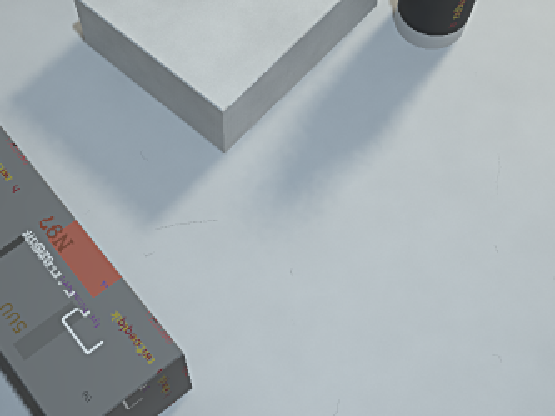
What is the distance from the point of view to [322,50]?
56.7 cm

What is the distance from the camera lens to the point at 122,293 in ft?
1.378

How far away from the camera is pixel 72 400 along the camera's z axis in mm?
396

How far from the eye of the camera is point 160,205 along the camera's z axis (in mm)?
527

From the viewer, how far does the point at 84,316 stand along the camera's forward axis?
1.358 feet
